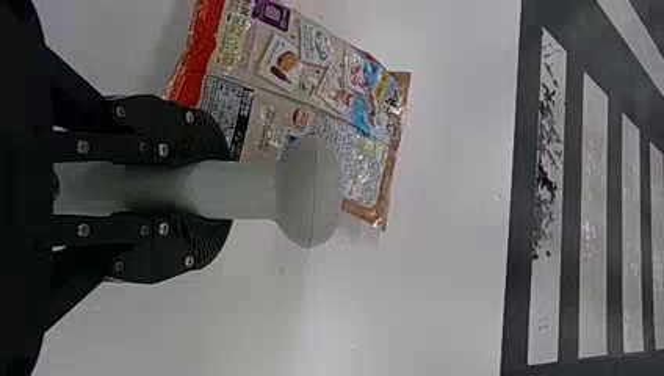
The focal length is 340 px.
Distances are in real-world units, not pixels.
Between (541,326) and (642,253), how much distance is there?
2238mm

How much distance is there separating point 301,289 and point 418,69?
0.305 meters

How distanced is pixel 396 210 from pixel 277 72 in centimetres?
20.8

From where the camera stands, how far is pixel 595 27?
304.2cm

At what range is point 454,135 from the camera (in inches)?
18.46

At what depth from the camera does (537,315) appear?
2.092 m

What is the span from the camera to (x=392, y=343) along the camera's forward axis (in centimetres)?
37.7

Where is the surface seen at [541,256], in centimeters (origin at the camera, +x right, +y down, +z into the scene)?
(130.2, 44.6, 216.0)

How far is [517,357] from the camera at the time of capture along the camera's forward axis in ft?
6.317

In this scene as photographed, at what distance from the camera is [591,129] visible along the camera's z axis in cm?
280.9

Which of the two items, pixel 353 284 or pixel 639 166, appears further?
pixel 639 166

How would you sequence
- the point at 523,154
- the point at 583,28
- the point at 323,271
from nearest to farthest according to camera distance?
the point at 323,271
the point at 523,154
the point at 583,28

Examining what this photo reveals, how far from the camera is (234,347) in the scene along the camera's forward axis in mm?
278

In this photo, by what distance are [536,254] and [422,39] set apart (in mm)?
2126

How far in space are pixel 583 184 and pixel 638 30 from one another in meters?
2.600

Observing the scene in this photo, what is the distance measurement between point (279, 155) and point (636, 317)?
4.251 metres

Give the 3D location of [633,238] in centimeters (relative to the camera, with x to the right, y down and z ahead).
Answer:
(287.7, 51.0, 327.6)

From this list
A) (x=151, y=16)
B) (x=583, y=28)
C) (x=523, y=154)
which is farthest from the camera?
(x=583, y=28)

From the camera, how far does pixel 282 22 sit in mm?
279

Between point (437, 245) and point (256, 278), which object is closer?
point (256, 278)

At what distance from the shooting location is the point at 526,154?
84.20 inches

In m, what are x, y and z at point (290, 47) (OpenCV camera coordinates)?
(-0.038, -0.114, 0.279)
